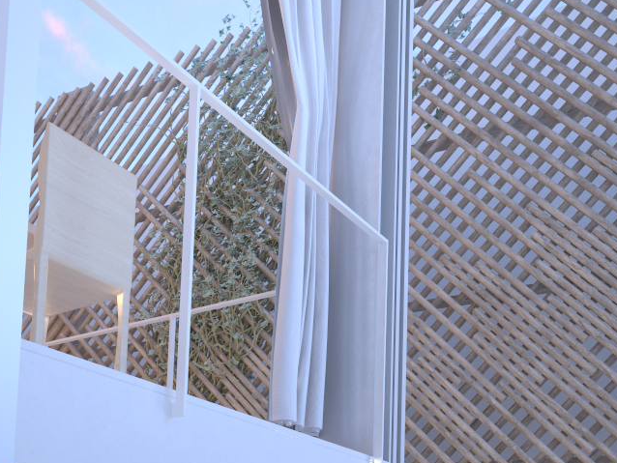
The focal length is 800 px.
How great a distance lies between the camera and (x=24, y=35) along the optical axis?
402 millimetres

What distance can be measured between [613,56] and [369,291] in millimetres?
2447

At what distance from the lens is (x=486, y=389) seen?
3.57 meters

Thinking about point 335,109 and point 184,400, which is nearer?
point 184,400

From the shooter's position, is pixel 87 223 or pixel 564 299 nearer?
pixel 87 223

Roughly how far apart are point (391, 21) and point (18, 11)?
6.31 feet

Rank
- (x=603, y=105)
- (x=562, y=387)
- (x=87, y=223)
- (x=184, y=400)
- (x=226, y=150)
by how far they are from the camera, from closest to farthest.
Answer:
(x=184, y=400)
(x=87, y=223)
(x=562, y=387)
(x=603, y=105)
(x=226, y=150)

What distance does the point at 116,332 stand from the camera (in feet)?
15.3

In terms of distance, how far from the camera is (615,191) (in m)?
4.89

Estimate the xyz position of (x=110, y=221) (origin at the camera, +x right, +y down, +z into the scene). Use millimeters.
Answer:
(-332, -13, 1421)

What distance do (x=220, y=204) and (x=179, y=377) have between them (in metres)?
3.38

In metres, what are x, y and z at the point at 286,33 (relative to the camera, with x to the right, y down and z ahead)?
(-0.05, -0.40, 2.00)

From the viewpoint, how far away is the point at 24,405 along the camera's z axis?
0.99 metres

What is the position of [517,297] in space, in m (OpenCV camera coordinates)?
(0.91, 0.28, 3.62)

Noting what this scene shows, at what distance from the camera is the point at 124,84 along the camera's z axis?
534 cm

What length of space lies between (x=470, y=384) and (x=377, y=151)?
1811 mm

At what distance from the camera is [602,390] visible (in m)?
3.29

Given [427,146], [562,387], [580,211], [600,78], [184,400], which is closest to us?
[184,400]

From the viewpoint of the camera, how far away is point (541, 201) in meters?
3.76

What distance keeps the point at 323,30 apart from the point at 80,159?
0.94m

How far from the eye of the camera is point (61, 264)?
4.30 ft

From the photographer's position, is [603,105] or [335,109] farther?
[603,105]

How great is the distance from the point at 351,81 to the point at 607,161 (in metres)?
1.92
